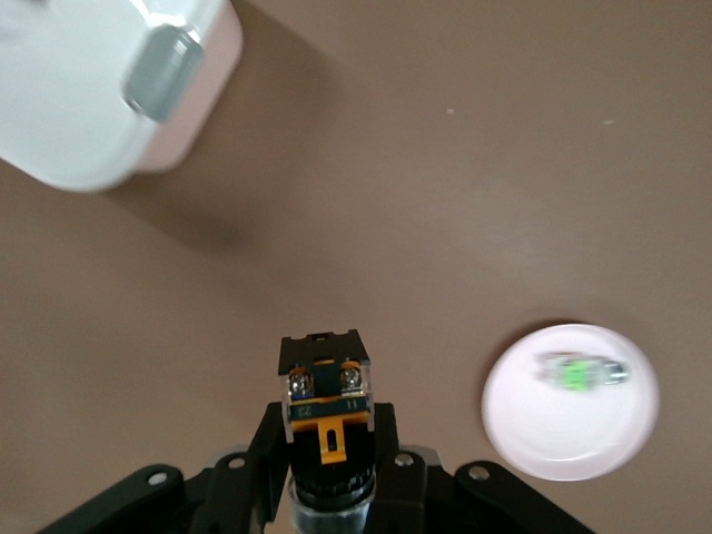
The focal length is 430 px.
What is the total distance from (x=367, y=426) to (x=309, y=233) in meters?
0.36

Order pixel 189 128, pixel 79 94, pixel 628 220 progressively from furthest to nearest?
pixel 628 220 → pixel 189 128 → pixel 79 94

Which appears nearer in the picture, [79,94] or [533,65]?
[79,94]

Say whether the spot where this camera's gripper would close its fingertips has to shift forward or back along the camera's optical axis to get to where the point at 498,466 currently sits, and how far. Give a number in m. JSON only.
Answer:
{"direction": "back", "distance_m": 0.054}

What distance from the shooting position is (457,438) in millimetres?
502

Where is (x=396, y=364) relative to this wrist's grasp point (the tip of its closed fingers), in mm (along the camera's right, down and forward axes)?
(54, 50, 329)

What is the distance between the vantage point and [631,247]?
46.8 centimetres

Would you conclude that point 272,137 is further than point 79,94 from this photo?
Yes

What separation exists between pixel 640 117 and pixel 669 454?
0.38 m

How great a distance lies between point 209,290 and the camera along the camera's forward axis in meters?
0.49

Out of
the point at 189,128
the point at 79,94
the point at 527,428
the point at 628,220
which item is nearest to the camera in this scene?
the point at 79,94

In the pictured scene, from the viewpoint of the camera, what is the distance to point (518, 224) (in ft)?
1.54

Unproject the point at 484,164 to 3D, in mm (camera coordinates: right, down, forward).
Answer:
(135, -112, 461)

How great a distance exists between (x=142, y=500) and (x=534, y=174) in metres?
0.46

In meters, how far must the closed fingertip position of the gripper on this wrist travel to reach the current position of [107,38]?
0.32

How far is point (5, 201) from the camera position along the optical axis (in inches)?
19.03

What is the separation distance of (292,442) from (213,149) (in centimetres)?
40.9

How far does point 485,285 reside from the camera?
47.8 cm

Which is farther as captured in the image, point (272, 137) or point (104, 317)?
point (104, 317)

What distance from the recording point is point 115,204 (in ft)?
1.57

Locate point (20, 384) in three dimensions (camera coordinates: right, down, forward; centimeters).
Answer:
(-40.5, 13.8, 51.0)

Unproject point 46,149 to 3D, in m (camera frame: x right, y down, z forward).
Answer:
(-0.238, -0.091, 0.325)

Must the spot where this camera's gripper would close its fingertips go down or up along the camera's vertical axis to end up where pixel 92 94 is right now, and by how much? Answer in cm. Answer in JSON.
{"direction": "up", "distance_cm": 19.0}

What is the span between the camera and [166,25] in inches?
12.10

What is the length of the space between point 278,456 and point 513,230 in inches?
15.76

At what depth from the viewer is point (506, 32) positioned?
0.44 m

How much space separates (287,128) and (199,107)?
3.56 inches
